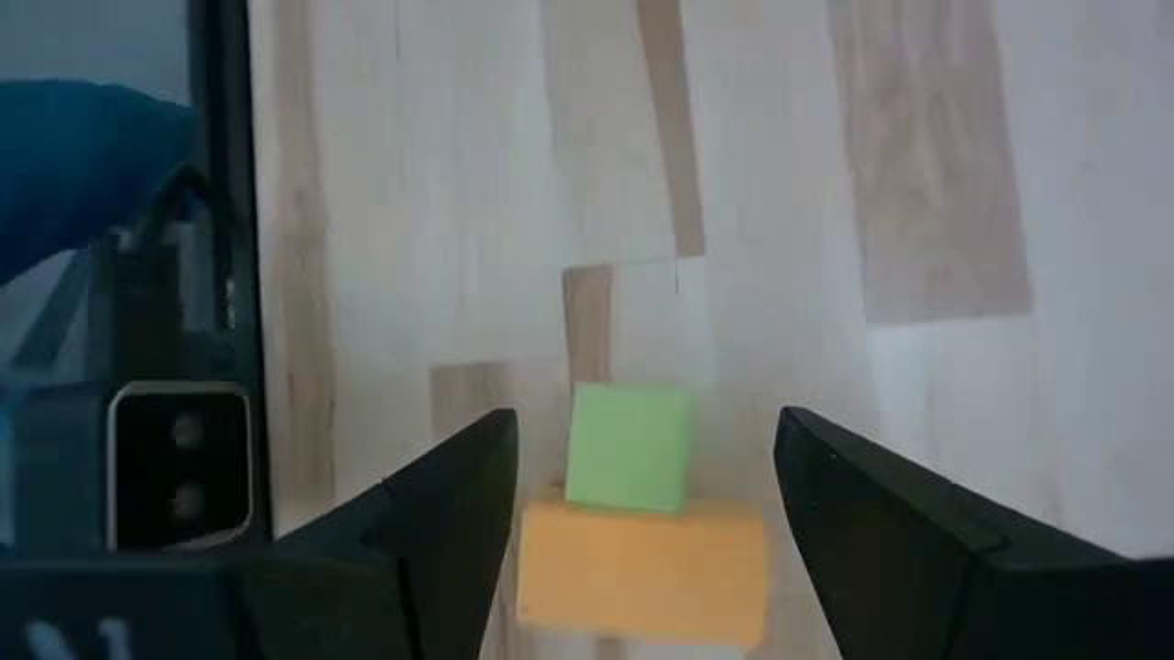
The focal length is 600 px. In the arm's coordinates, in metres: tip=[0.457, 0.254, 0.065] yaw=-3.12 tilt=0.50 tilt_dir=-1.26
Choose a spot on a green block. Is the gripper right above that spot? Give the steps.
Green block: at (630, 420)
Going straight down, the gripper lands at: (659, 428)
Offset right in the picture: about -0.007 m
Offset up in the picture: about 0.002 m
Picture right, in the arm's axes = (cos(yaw), sin(yaw)) = (cos(-3.12), sin(-3.12)) = (-1.000, -0.022)
Picture up, in the arm's axes = (-sin(yaw), cos(yaw)) = (0.022, -1.000)
Move = offset right * picture right + offset up * picture up = -0.007 * (-1.000, -0.022) + 0.002 * (0.022, -1.000) = (0.007, -0.002) m
Goal = tip + move = (0.457, 0.254) + (0.007, -0.002) = (0.464, 0.252) m
Distance to move = sqrt(0.007^2 + (-0.002)^2) = 0.007 m
Lined up (within 0.02 m)? 0.007 < 0.02, so yes
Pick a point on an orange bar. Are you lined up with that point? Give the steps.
Orange bar: at (650, 576)
Going straight down, the gripper lands at: (659, 428)
Offset right in the picture: about -0.003 m
Offset up in the picture: about -0.035 m
Picture right, in the arm's axes = (cos(yaw), sin(yaw)) = (cos(-3.12), sin(-3.12)) = (-1.000, -0.022)
Picture up, in the arm's axes = (-sin(yaw), cos(yaw)) = (0.022, -1.000)
Move = offset right * picture right + offset up * picture up = -0.003 * (-1.000, -0.022) + (-0.035) * (0.022, -1.000) = (0.002, 0.035) m
Goal = tip + move = (0.457, 0.254) + (0.002, 0.035) = (0.459, 0.289) m
Distance to move = sqrt(0.002^2 + 0.035^2) = 0.035 m
Lined up (within 0.02 m)? 0.035 >= 0.02, so no
